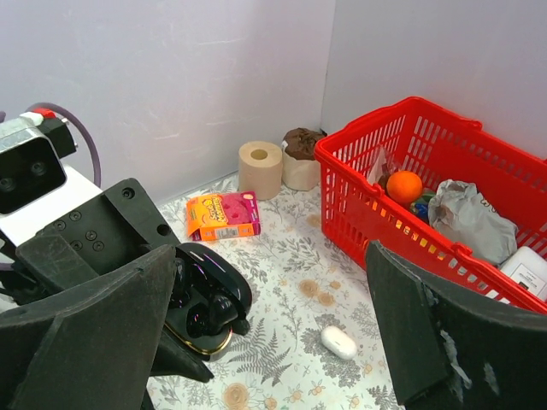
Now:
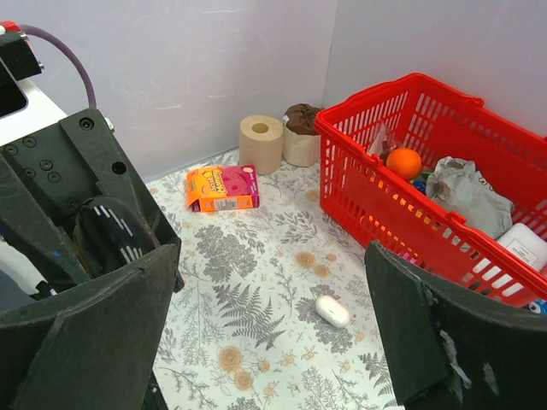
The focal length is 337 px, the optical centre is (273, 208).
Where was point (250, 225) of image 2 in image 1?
[252, 254]
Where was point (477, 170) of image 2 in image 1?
[478, 192]
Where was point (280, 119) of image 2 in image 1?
[279, 144]
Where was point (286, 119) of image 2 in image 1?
[285, 144]
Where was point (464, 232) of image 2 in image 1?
[471, 263]
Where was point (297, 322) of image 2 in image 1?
[303, 355]
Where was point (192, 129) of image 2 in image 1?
[191, 156]
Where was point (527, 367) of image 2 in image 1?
on the gripper
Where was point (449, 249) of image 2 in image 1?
[455, 279]
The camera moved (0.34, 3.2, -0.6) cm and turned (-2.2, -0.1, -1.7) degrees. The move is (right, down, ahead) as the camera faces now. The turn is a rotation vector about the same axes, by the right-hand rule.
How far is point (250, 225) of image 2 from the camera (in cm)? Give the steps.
In image 1: (252, 254)
Lens distortion: small
Corrected for the turn = (252, 254) rotated by (2.2, 0.1, 1.7) degrees = (252, 240)
Disparity in y = 240 - 225 = 15 px
Pixels from centre = 240 - 208 = 32 px
Depth = (focal length · move down - pixels from centre · move ahead) / disparity = (337 · 3.2 - 32 · (-0.6)) / 15 = (1078.4 - (-19.2)) / 15 = 1097.6 / 15 = 73.2 cm
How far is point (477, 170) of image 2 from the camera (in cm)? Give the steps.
In image 1: (478, 192)
Lens distortion: small
Corrected for the turn = (478, 192) rotated by (2.2, 0.1, 1.7) degrees = (480, 185)
Disparity in y = 185 - 170 = 15 px
Pixels from centre = 185 - 208 = -23 px
Depth = (focal length · move down - pixels from centre · move ahead) / disparity = (337 · 3.2 - (-23) · (-0.6)) / 15 = (1078.4 - 13.8) / 15 = 1064.6 / 15 = 71.0 cm
